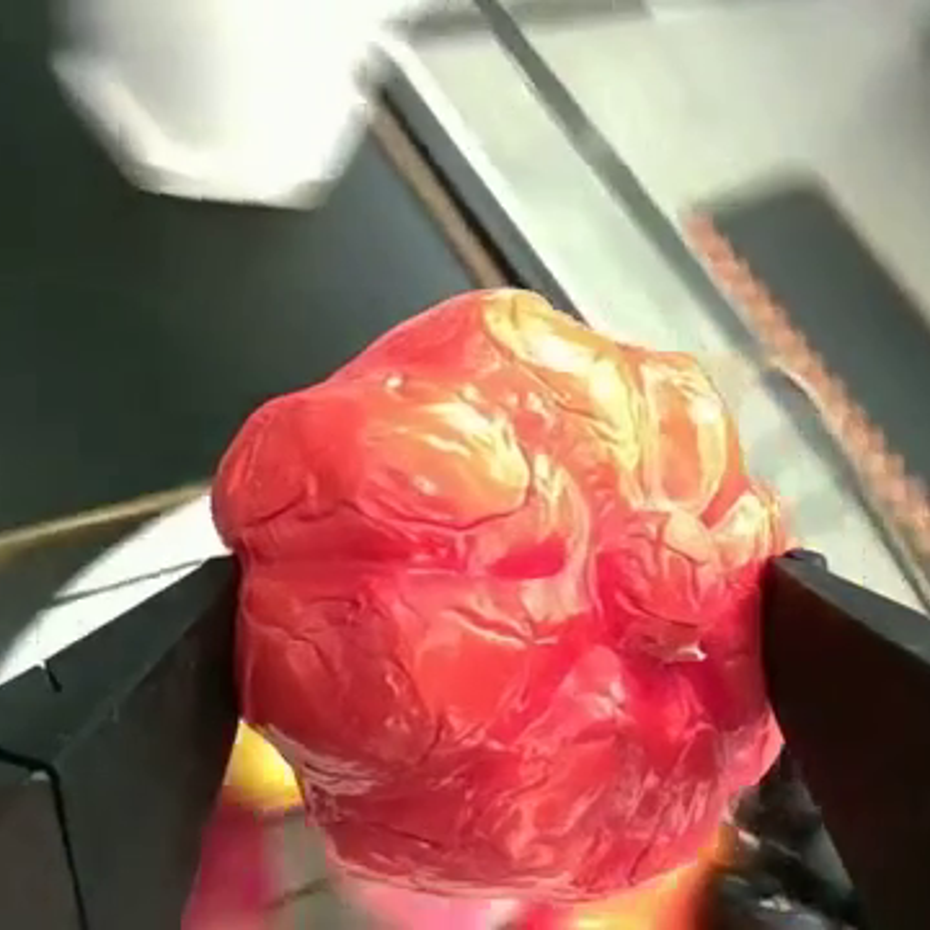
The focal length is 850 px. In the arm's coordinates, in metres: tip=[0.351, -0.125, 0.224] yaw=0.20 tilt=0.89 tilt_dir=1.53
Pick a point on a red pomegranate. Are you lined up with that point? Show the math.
Red pomegranate: pixel (499, 582)
Where the gripper would land, going straight down: (525, 601)
Error right in the image: about -0.009 m
Error up in the image: about -0.002 m
Image right, in the arm's axes = (cos(yaw), sin(yaw)) = (cos(0.20), sin(0.20)) = (0.980, 0.199)
Image up, in the arm's axes = (-sin(yaw), cos(yaw)) = (-0.199, 0.980)
Move = error right * image right + error up * image up = -0.009 * (0.980, 0.199) + (-0.002) * (-0.199, 0.980) = (-0.008, -0.004) m
Target = tip + move = (0.351, -0.125) + (-0.008, -0.004) = (0.343, -0.129) m
Distance to move = sqrt((-0.008)^2 + (-0.004)^2) = 0.009 m
Lined up (within 0.02 m)? 0.009 < 0.02, so yes
